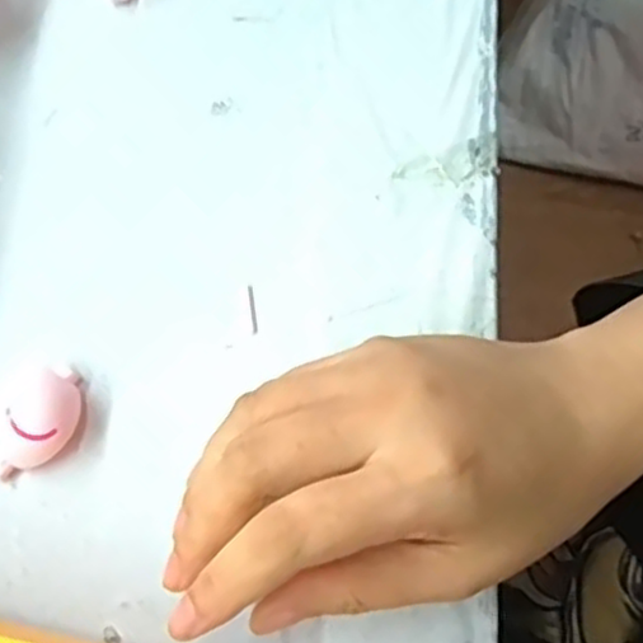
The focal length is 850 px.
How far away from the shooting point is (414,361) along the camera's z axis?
239 mm

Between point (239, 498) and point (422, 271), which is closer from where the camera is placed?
point (239, 498)

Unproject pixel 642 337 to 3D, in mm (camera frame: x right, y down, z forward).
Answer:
(103, 5, 279)

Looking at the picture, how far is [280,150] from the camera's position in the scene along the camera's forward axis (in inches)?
12.26

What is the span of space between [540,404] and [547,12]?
91.7 cm

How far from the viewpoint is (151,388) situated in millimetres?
290

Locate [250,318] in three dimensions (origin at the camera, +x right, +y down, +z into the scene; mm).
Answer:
(-25, -1, 297)

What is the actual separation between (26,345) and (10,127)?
0.269ft

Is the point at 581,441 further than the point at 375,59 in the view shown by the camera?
No

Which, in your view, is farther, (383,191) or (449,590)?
(383,191)

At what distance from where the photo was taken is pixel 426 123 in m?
0.316

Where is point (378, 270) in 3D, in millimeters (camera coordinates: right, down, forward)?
(20, -18, 303)

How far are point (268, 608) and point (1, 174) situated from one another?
18.1 centimetres

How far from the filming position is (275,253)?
11.90 inches

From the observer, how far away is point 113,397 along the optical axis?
0.946 feet

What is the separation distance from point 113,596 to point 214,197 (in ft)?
0.461

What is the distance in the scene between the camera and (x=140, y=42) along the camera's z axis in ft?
1.049

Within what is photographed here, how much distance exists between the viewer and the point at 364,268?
30.2 cm

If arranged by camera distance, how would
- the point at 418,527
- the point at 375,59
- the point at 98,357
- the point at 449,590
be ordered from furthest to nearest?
1. the point at 375,59
2. the point at 98,357
3. the point at 449,590
4. the point at 418,527

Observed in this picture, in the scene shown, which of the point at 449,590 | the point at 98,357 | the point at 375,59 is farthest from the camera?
the point at 375,59

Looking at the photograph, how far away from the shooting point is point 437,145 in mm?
314

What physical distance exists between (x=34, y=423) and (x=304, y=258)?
0.106 meters

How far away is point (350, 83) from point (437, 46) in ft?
0.121
